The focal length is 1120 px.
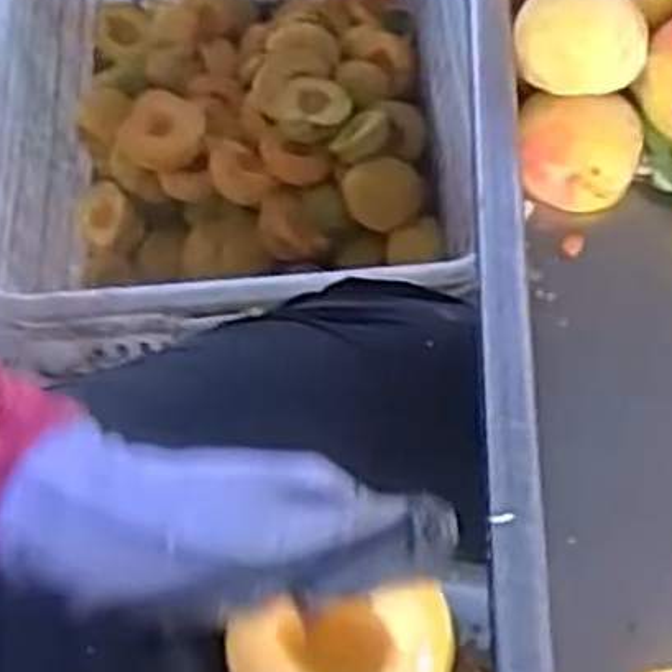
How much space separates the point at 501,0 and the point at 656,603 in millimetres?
319

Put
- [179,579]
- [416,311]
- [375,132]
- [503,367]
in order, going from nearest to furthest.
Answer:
[179,579] → [503,367] → [416,311] → [375,132]

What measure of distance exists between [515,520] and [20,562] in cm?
19.8

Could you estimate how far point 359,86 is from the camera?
3.158 ft

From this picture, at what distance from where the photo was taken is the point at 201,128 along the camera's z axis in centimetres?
94.0

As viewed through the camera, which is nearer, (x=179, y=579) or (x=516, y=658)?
(x=179, y=579)

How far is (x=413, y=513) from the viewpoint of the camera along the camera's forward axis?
1.190ft

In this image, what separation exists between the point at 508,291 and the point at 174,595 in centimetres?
22.3

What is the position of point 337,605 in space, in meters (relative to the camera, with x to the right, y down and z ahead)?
(0.001, 0.086, 0.366)

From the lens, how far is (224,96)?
3.260ft

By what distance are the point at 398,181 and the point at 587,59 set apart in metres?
0.371

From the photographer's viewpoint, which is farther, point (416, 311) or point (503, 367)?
point (416, 311)

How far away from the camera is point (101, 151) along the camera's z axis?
1.014 m

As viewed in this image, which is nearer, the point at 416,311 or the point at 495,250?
the point at 495,250

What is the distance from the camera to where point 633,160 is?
0.573 metres

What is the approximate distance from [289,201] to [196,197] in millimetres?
84

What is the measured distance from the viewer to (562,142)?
1.855ft

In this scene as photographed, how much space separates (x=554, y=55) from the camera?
21.84 inches

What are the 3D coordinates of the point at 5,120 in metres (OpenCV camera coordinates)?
(-0.236, -0.154, 0.789)

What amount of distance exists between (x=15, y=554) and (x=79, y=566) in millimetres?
22

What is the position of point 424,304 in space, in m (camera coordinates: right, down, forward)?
(0.049, -0.018, 0.617)

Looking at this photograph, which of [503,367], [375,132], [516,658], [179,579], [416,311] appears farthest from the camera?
[375,132]

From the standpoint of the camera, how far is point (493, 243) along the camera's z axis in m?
0.516
